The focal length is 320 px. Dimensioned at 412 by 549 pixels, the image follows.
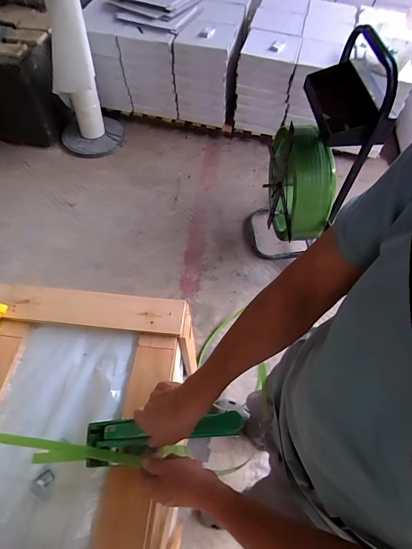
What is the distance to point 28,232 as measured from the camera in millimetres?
1795

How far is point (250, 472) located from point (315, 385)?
1130 mm

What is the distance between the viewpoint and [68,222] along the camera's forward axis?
188.4 cm

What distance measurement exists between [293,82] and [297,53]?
168 millimetres

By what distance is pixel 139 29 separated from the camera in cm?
204.2

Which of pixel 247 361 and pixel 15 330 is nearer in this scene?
pixel 247 361

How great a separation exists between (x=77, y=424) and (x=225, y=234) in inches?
57.21

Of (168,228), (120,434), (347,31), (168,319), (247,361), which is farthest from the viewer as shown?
(347,31)

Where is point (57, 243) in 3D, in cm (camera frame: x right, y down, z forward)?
(-83.0, -17.5, 180.3)

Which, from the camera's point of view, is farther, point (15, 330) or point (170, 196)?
point (170, 196)

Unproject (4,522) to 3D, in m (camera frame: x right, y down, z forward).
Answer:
(-0.327, 0.402, 0.522)

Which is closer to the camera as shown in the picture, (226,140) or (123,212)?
(123,212)

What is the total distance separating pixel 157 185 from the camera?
210.4 cm

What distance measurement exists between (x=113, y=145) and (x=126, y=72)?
1.533 ft

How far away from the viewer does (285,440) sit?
47.2cm

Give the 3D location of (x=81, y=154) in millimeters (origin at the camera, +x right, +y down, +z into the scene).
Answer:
(-849, -825, 2209)

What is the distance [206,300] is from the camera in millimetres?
1651

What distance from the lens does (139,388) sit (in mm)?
631

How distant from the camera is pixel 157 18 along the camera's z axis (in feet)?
6.75

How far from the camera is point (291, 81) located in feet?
6.61

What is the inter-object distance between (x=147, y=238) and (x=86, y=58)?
119.3 centimetres

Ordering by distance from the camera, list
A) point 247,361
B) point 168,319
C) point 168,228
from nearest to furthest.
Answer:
point 247,361
point 168,319
point 168,228

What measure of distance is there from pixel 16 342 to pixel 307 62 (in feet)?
7.21
